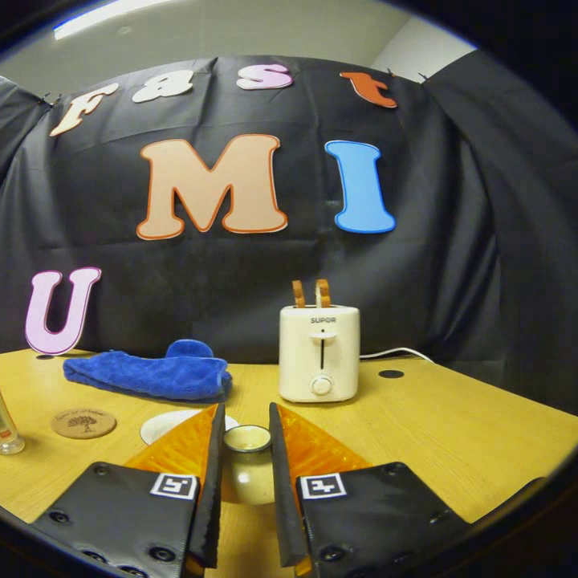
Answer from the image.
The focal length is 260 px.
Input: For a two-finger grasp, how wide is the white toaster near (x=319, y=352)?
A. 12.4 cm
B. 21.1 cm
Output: A. 12.4 cm
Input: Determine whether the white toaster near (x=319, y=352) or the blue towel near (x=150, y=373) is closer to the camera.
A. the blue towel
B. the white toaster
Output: B. the white toaster
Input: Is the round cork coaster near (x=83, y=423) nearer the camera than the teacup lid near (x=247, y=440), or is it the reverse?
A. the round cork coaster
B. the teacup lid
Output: B. the teacup lid
